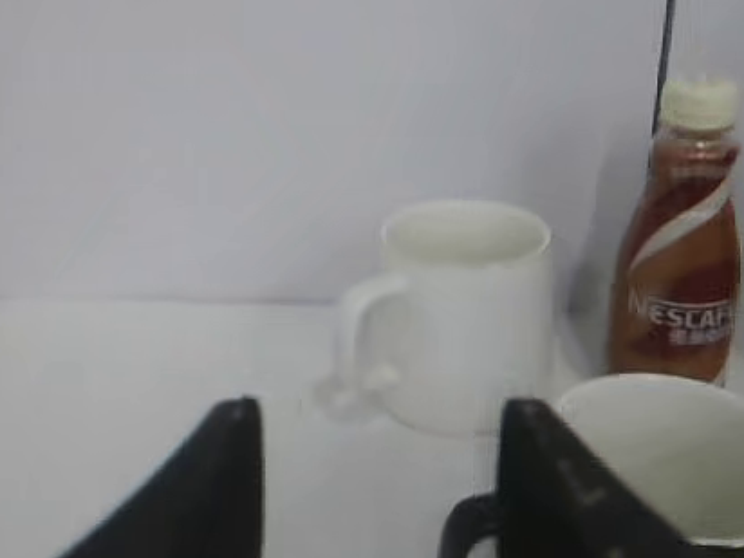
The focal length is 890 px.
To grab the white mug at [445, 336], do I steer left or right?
Right.

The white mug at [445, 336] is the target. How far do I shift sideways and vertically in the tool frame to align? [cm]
Right 3.5 cm / down 12.0 cm.

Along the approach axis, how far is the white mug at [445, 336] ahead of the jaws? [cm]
26.6 cm.

